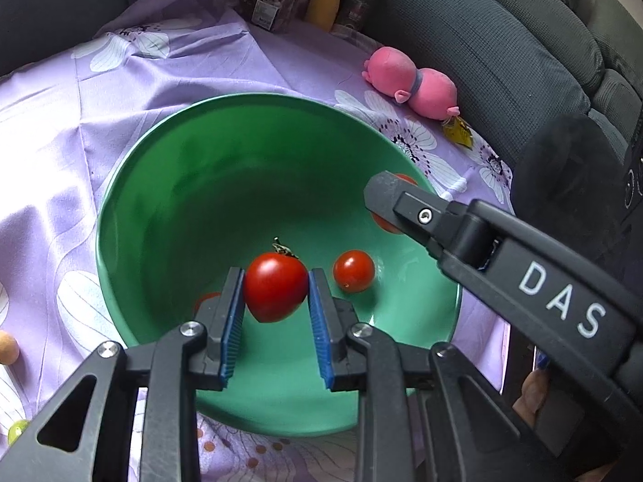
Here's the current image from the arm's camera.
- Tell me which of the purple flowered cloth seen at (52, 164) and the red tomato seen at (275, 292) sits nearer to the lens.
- the red tomato
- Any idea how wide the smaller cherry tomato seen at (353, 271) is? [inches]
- 1.2 inches
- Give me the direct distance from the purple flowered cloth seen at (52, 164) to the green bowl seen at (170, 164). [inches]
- 5.5 inches
